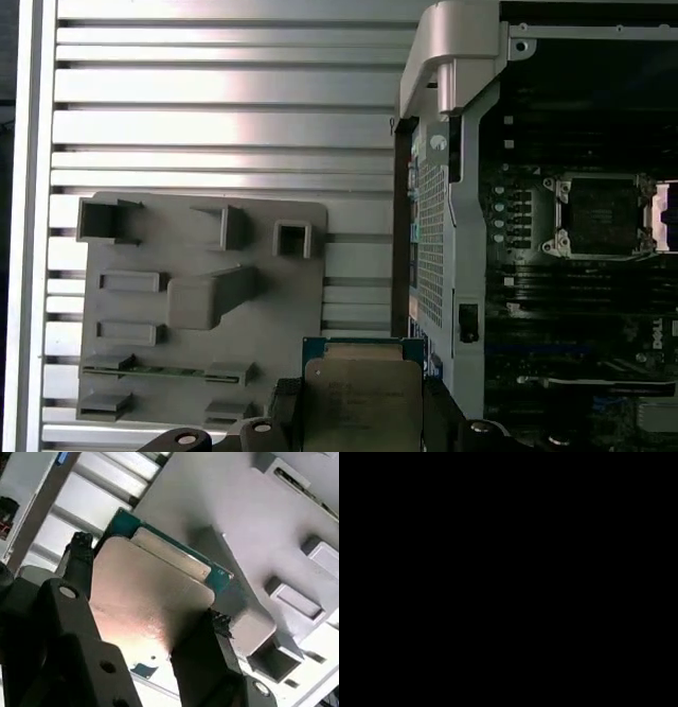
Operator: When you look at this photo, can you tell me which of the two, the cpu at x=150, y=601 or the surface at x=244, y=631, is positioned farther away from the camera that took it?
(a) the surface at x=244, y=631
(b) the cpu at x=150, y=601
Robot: a
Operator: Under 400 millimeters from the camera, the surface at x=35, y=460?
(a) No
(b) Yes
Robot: b
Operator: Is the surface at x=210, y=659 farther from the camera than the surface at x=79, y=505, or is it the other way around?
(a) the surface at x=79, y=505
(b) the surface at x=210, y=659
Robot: a
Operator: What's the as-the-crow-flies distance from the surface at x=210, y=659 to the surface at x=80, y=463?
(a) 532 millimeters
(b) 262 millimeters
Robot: b
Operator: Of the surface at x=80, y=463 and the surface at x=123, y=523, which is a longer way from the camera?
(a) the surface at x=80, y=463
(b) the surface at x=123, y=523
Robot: a
